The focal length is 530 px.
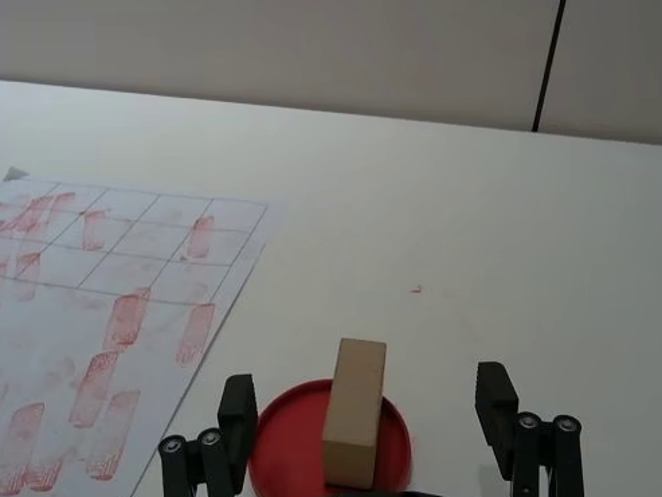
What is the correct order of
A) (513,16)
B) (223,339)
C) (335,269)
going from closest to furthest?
(223,339) → (335,269) → (513,16)

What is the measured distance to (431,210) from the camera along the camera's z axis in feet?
1.15

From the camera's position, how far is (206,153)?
41.1cm

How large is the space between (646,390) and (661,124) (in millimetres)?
266

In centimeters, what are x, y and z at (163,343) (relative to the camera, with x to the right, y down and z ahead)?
(-8.3, 4.7, 26.5)

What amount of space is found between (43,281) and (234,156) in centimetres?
16.4

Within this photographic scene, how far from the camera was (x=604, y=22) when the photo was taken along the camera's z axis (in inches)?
14.84

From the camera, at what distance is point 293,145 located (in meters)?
0.42

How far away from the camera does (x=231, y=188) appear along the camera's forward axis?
373 mm

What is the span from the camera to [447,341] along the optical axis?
10.43 inches

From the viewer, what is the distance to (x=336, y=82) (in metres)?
0.46

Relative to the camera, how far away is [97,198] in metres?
0.37

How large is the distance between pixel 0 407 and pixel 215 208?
0.17 metres

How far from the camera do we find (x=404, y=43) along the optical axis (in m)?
0.42

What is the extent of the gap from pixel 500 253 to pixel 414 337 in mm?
90

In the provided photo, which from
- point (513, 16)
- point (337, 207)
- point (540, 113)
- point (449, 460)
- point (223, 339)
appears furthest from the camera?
point (540, 113)

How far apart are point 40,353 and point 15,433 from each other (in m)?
0.04

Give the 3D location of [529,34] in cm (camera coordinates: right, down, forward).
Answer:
(15.1, -16.3, 39.5)

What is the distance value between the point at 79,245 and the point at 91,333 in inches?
3.11

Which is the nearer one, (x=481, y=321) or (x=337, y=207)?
(x=481, y=321)

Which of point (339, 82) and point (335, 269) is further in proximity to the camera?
point (339, 82)

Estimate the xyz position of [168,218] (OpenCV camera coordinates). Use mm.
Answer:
(-105, -20, 347)

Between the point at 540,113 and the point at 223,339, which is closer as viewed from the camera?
the point at 223,339
